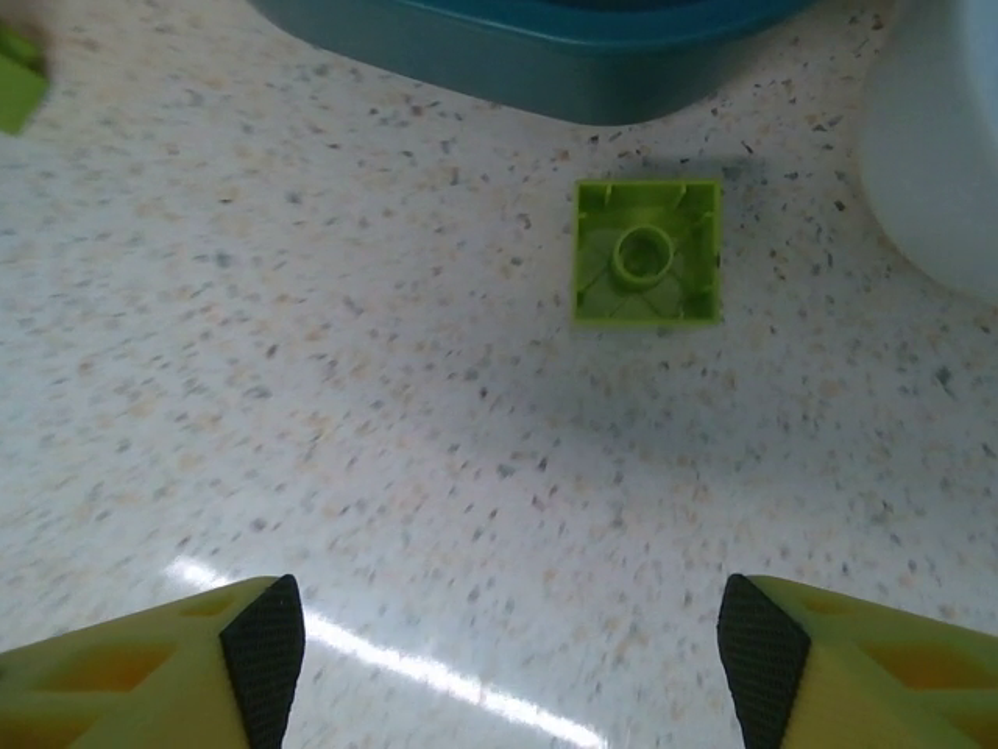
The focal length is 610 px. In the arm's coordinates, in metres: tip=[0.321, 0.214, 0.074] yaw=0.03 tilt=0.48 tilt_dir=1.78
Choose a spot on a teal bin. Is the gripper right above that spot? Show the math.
Teal bin: at (594, 63)
Spot straight below the gripper: (533, 515)
Gap right in the picture ≈ 0.015 m
Gap up in the picture ≈ 0.088 m
Picture right, in the arm's axes = (cos(yaw), sin(yaw)) = (cos(0.03), sin(0.03)) = (1.000, 0.030)
Picture up, in the arm's axes = (-sin(yaw), cos(yaw)) = (-0.030, 1.000)
Move = gap right × picture right + gap up × picture up = 0.015 × (1.000, 0.030) + 0.088 × (-0.030, 1.000) = (0.012, 0.088) m
Goal = tip + move = (0.321, 0.214) + (0.012, 0.088) = (0.333, 0.302) m
Length of the move = √(0.012² + 0.088²) = 0.089 m
Lined up (within 0.02 m)? 0.089 ≥ 0.02, so no
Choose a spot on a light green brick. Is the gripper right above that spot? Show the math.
Light green brick: at (649, 252)
Spot straight below the gripper: (533, 515)
Gap right in the picture ≈ 0.028 m
Gap up in the picture ≈ 0.064 m
Picture right, in the arm's axes = (cos(yaw), sin(yaw)) = (cos(0.03), sin(0.03)) = (1.000, 0.030)
Picture up, in the arm's axes = (-sin(yaw), cos(yaw)) = (-0.030, 1.000)
Move = gap right × picture right + gap up × picture up = 0.028 × (1.000, 0.030) + 0.064 × (-0.030, 1.000) = (0.026, 0.065) m
Goal = tip + move = (0.321, 0.214) + (0.026, 0.065) = (0.347, 0.279) m
Length of the move = √(0.026² + 0.065²) = 0.070 m
Lined up (within 0.02 m)? 0.070 ≥ 0.02, so no
